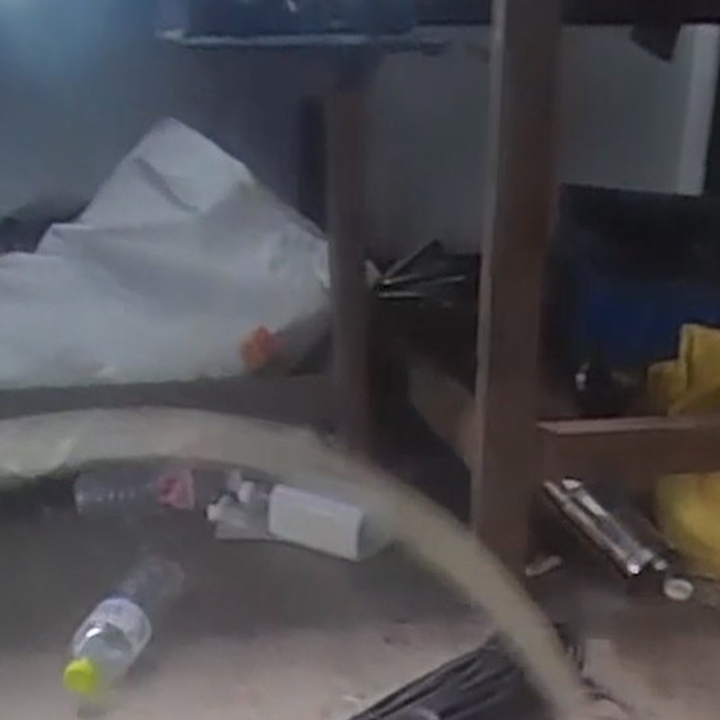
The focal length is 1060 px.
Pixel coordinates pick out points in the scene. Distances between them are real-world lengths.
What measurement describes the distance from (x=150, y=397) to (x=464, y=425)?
16.43 inches

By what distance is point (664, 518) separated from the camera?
1297 mm

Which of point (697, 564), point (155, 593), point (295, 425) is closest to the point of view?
point (155, 593)

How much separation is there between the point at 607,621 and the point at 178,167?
0.77 m

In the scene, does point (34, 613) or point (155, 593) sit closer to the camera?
point (155, 593)

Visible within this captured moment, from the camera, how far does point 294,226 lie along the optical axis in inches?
58.25

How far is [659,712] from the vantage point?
104.4cm

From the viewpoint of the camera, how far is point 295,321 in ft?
4.71

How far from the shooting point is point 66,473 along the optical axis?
136.5cm

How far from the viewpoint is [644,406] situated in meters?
1.54

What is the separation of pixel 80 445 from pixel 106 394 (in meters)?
0.07

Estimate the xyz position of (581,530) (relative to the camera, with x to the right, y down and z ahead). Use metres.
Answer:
(0.268, 0.209, 1.303)

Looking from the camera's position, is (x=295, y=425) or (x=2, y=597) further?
(x=295, y=425)

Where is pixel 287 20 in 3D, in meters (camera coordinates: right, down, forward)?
(-0.091, -0.415, 1.354)

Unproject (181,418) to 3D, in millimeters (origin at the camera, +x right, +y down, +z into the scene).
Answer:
(-238, 78, 1401)

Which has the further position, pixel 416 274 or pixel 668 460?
pixel 416 274

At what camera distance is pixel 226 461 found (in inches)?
55.53

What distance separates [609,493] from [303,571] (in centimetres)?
39.4

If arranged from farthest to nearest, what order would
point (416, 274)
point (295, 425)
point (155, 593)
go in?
1. point (416, 274)
2. point (295, 425)
3. point (155, 593)

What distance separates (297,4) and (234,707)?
0.87m

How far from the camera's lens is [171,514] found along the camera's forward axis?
137.5 centimetres

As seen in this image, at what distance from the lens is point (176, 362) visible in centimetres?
139.3

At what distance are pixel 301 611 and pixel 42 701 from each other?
1.371 feet
